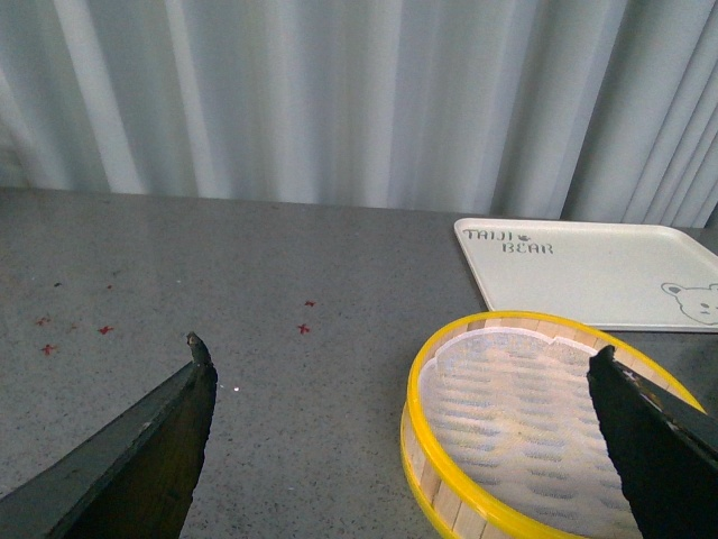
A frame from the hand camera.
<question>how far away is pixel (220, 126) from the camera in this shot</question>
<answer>28.1 inches</answer>
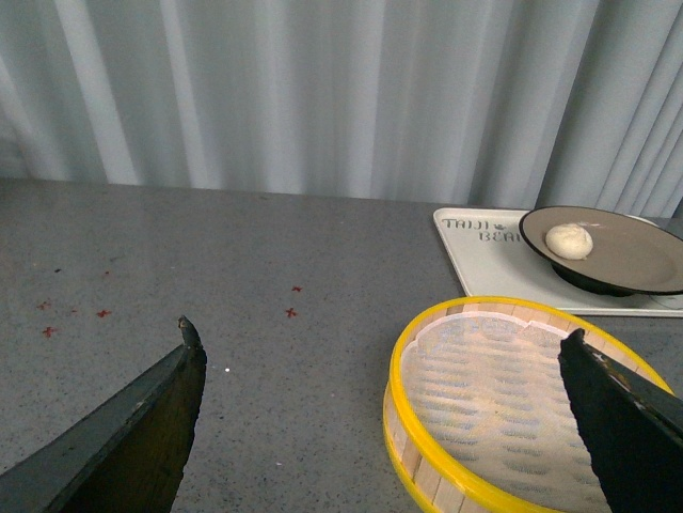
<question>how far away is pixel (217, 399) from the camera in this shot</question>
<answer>14.9 inches</answer>
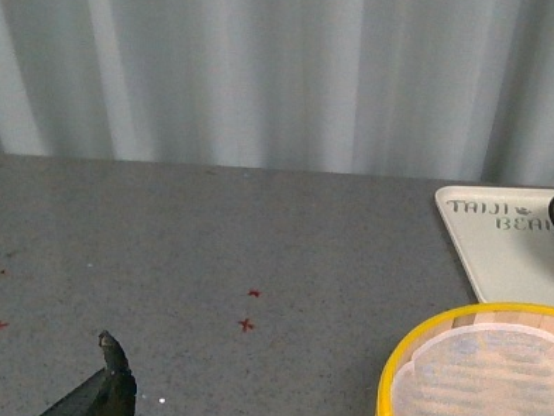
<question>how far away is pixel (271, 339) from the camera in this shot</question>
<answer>18.4 inches</answer>
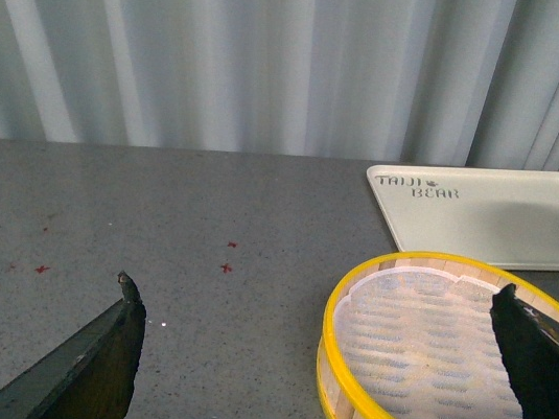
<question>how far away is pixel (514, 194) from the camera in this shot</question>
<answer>27.3 inches</answer>
